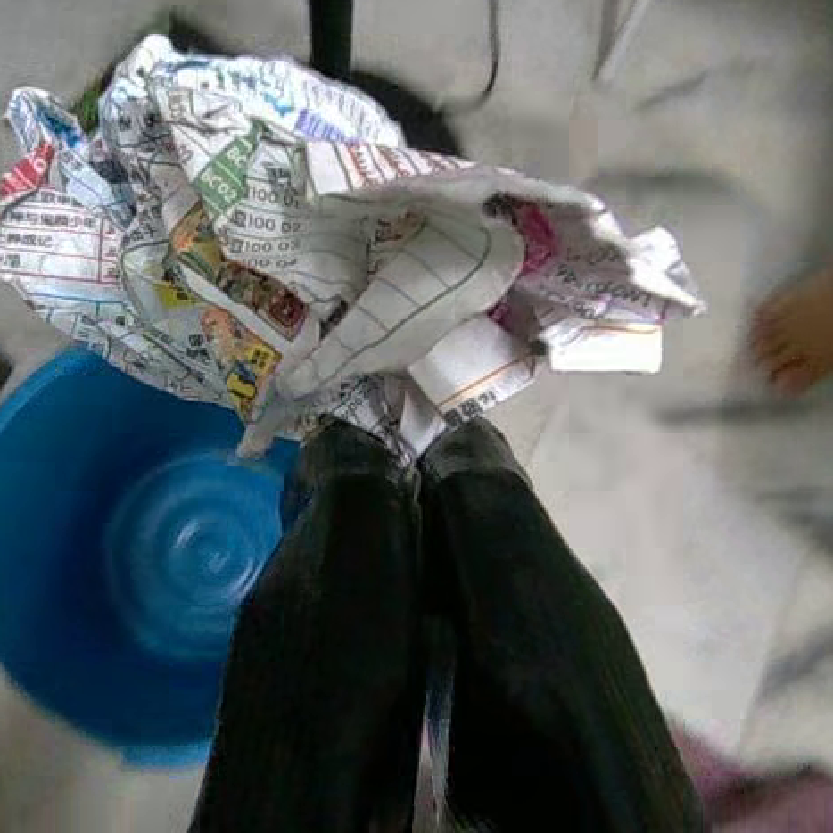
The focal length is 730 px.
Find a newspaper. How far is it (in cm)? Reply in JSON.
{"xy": [247, 243], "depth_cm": 8.2}
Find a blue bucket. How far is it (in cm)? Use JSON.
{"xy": [113, 534], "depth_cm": 63.1}
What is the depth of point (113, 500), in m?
0.62
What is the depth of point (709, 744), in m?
0.65
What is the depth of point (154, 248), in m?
0.10
